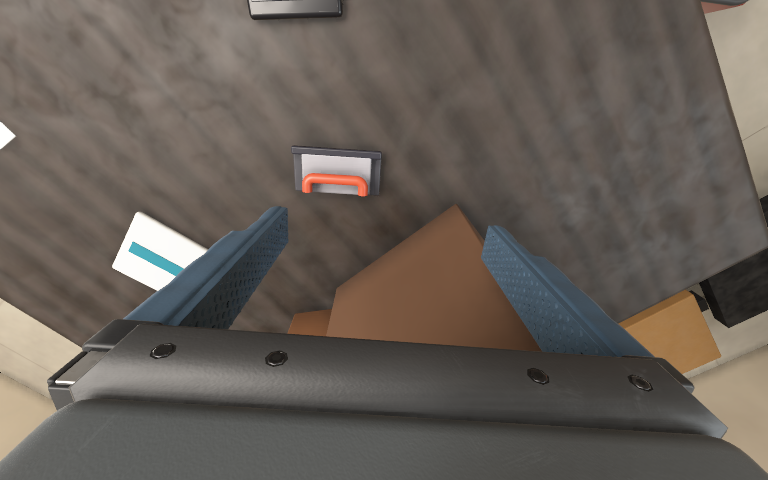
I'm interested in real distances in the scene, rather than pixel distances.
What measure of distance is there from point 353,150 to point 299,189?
0.239 feet

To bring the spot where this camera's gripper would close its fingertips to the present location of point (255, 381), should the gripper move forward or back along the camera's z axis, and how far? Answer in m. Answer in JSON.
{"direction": "back", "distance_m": 0.145}

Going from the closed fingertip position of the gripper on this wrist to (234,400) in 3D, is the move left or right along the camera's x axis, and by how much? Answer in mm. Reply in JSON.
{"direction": "left", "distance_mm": 30}

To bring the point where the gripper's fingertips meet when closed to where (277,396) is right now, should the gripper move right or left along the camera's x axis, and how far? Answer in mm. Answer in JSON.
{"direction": "left", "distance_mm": 23}

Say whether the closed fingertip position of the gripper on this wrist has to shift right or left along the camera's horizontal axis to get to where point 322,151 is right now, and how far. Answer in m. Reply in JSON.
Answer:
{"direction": "left", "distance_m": 0.063}

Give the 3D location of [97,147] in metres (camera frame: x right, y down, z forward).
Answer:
(-0.292, -0.094, 0.324)

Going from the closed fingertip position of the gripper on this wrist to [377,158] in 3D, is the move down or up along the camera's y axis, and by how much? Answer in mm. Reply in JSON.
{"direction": "up", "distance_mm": 77}

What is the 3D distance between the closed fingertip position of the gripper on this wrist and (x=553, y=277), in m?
0.101

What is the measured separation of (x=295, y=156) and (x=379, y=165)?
0.086m

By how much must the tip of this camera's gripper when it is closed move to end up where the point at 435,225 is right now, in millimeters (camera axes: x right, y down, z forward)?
(53, -11, 136)

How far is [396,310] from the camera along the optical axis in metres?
0.272

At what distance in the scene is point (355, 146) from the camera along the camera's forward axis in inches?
12.80

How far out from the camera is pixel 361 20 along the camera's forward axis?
0.913 ft

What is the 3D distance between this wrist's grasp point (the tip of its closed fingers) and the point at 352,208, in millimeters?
154

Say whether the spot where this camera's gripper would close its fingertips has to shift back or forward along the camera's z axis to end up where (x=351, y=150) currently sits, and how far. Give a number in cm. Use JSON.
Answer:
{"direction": "forward", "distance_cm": 10.7}

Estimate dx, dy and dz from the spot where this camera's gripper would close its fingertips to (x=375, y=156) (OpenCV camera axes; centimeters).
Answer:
(-1.1, -7.9, 10.9)

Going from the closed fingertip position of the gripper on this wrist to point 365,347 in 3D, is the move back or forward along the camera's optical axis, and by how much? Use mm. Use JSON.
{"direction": "back", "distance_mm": 133}

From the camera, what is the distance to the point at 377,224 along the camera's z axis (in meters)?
0.363

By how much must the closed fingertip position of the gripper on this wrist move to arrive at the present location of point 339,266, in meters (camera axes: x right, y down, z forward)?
(-0.056, 0.036, 0.179)
